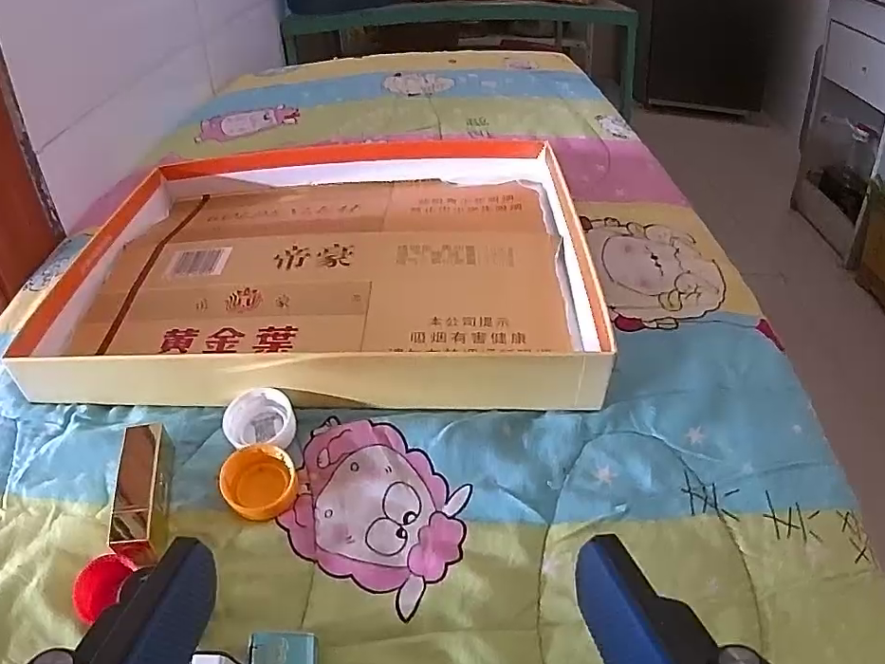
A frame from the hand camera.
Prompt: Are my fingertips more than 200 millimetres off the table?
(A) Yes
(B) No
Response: (B)

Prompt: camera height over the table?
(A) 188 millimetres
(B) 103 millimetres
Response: (A)

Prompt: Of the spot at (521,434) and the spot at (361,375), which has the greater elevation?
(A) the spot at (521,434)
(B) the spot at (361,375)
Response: (B)

